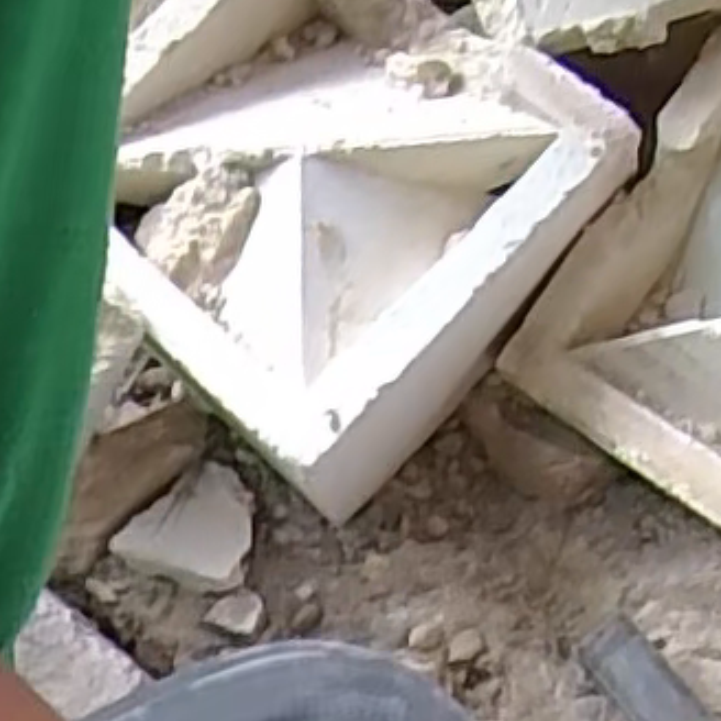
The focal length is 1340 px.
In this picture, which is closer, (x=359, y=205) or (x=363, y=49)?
(x=359, y=205)

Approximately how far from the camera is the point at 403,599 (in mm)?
573

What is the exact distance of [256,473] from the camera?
1.996ft

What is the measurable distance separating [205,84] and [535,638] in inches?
11.34

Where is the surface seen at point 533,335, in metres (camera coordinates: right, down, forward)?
(0.074, -0.011, 0.575)

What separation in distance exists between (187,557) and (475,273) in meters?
0.17

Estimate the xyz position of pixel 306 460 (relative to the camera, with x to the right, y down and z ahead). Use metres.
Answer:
(-0.021, 0.038, 0.515)

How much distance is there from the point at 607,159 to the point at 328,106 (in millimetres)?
130

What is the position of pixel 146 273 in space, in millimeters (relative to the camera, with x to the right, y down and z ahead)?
(-90, -36, 563)

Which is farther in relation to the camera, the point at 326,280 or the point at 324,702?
the point at 326,280

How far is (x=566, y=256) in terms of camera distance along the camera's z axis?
577 millimetres

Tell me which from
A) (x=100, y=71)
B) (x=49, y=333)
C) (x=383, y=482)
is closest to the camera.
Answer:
(x=100, y=71)

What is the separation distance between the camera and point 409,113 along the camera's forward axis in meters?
0.59

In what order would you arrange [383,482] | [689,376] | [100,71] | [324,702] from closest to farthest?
[100,71], [324,702], [689,376], [383,482]

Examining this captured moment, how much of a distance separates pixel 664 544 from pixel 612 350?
8.8cm

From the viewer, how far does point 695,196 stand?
0.57 metres

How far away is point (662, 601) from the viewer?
555mm

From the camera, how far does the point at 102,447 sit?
579 mm

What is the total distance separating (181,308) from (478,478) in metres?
0.16

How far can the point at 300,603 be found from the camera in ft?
1.88

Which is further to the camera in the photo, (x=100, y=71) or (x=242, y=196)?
(x=242, y=196)

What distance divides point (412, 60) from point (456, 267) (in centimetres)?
11.7

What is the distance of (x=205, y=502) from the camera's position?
0.58 m
